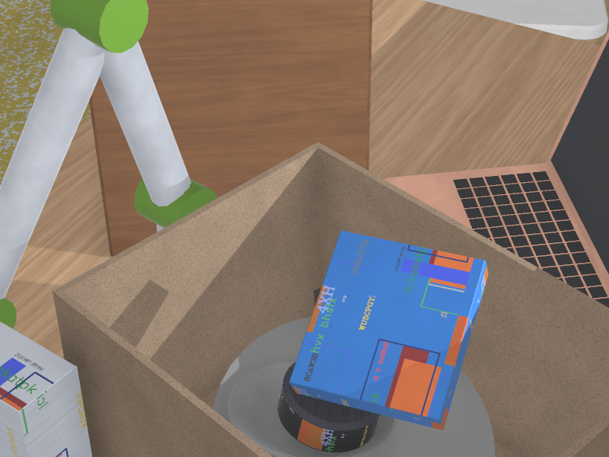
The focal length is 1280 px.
please estimate depth for the box seen at (390, 329)
Answer in cm. Tell me briefly.
Answer:
101.2 cm from the camera.
Quick one: depth of pixel (301, 443), in cm? Tell me briefly.
Answer:
Somewhere near 105.3 cm.
Would you say pixel (266, 110) lies more than 60 cm from where the camera is?
Answer:
Yes.
I'm trying to figure out if pixel (565, 195) or pixel (607, 335) is closer to the camera. Which? Tell me briefly.
Answer:
Pixel (607, 335) is closest.
